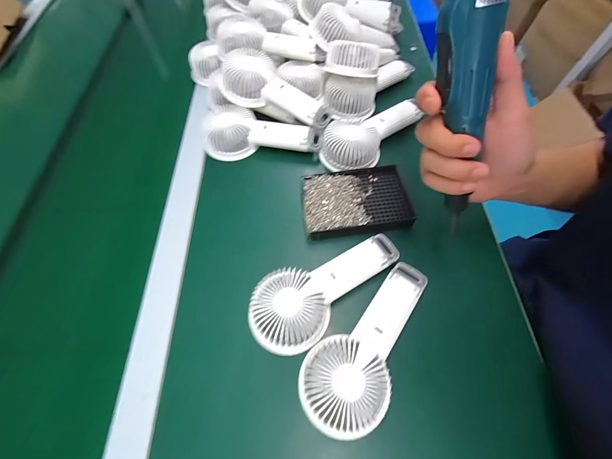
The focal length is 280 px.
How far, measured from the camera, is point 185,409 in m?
0.398

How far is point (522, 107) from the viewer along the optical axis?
0.220 m

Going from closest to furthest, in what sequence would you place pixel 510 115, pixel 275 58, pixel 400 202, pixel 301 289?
1. pixel 510 115
2. pixel 301 289
3. pixel 400 202
4. pixel 275 58

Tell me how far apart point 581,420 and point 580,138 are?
1.354 metres

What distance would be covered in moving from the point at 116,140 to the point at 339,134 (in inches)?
52.15

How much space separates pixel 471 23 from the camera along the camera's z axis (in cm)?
19.4

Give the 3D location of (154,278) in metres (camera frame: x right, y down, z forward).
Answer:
(-0.229, 0.074, 0.429)

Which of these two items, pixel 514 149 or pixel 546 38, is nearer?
pixel 514 149

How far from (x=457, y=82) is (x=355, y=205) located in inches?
7.26

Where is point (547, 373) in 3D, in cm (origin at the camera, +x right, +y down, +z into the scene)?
(26.1, 15.5, 30.7)

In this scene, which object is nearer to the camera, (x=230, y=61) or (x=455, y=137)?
(x=455, y=137)

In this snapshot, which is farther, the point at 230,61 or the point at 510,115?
the point at 230,61

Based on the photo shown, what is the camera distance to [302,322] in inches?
11.16

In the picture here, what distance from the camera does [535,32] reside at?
1.401m

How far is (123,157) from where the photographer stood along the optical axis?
136.3 centimetres

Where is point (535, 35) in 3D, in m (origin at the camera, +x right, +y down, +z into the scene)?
(1.132, -0.960, 1.404)

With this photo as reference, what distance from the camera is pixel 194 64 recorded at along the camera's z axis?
0.497 metres

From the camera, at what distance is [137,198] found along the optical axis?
1440 mm

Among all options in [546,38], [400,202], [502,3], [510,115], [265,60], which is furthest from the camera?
[546,38]

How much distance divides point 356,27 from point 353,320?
470mm

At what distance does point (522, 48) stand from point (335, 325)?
183.8 centimetres

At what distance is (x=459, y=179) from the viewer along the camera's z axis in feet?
0.809

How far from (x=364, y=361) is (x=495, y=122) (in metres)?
0.236
